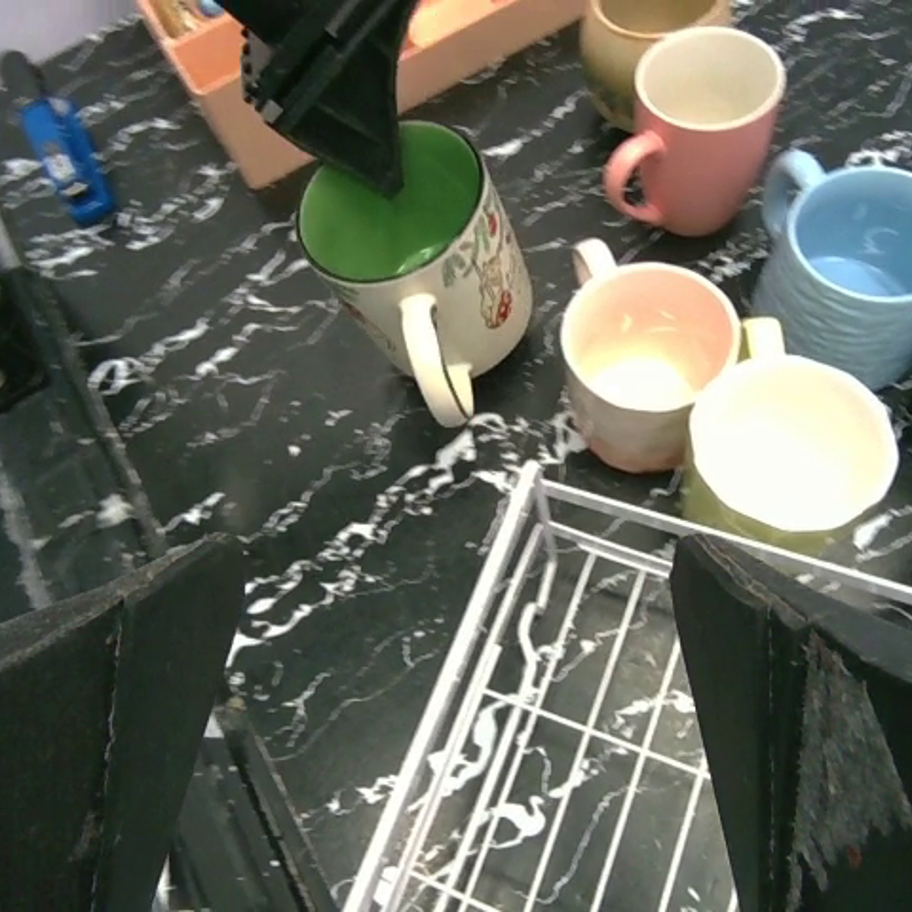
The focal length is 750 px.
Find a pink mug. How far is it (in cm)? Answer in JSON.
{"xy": [711, 80], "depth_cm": 44.6}
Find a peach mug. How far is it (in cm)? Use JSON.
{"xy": [646, 327], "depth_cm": 41.4}
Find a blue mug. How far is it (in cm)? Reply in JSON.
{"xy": [867, 265], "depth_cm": 43.3}
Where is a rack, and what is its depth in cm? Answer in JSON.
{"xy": [550, 789], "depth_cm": 37.4}
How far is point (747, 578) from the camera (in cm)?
11.3
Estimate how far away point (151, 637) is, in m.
0.114
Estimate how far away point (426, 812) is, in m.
0.342
